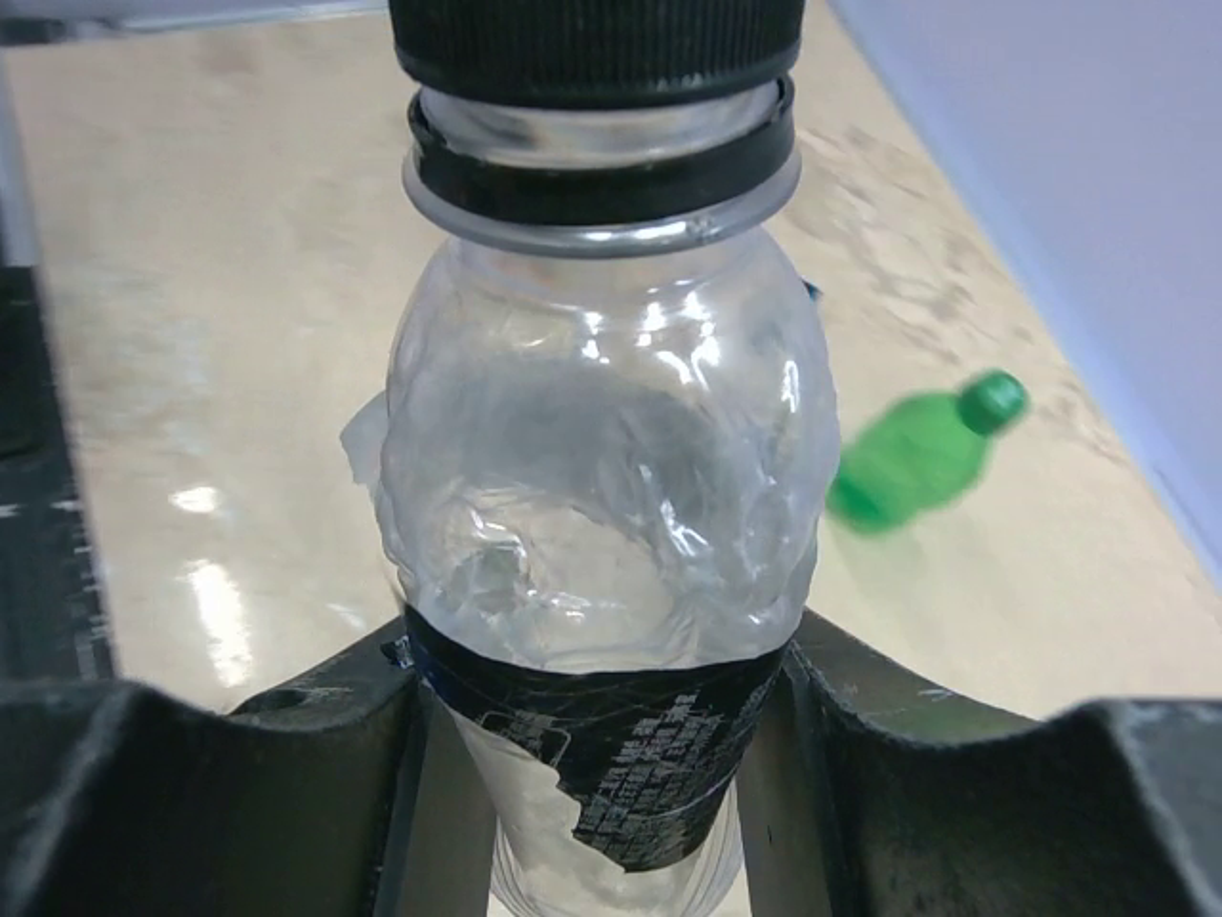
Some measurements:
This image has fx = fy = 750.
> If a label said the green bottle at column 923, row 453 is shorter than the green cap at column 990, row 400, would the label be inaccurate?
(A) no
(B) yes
B
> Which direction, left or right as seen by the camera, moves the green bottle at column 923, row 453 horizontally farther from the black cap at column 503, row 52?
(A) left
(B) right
B
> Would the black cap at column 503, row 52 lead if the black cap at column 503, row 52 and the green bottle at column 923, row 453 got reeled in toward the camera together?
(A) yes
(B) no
A
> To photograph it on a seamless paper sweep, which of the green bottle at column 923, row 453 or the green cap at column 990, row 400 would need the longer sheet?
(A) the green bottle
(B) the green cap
A
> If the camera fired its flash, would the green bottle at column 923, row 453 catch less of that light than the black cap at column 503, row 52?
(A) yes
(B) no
A
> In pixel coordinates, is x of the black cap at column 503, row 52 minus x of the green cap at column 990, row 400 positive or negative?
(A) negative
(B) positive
A
